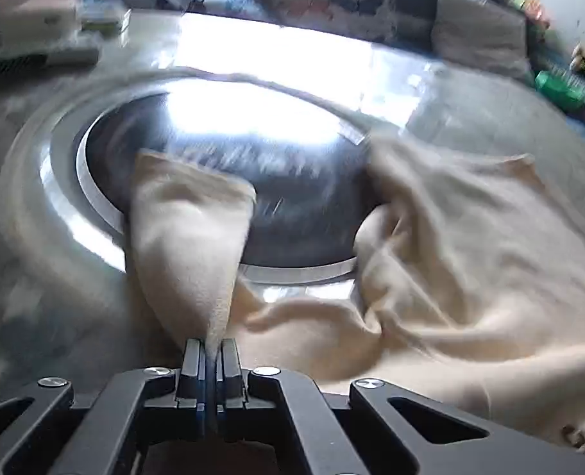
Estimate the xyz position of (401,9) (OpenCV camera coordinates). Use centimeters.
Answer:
(55.5, -107.0, 204.8)

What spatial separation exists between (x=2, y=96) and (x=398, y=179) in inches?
12.24

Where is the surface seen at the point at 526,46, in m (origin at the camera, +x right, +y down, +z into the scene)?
(1.331, -1.023, 2.249)

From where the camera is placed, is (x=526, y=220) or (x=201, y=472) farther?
(x=526, y=220)

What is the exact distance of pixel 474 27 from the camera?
2065mm

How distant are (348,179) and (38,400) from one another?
29.2 cm

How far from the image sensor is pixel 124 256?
233 millimetres

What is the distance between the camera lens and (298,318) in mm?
197

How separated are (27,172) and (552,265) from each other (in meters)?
0.369

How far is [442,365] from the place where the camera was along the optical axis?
0.636 ft

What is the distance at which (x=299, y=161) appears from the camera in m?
0.352

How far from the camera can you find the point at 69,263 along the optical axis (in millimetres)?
216

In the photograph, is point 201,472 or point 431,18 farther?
point 431,18

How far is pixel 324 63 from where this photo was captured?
538 millimetres

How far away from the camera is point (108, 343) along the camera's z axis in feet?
0.620

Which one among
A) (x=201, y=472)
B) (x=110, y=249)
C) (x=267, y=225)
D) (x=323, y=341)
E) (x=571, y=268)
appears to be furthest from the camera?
(x=571, y=268)

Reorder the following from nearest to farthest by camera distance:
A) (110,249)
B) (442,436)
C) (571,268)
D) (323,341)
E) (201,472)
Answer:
(442,436)
(201,472)
(323,341)
(110,249)
(571,268)

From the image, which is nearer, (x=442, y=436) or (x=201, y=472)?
(x=442, y=436)

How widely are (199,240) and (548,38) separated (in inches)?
109.94

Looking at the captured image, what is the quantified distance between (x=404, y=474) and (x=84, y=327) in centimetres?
16.3

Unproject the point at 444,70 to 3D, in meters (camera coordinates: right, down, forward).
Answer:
(0.240, -0.252, 0.677)

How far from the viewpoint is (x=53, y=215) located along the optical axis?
9.37 inches
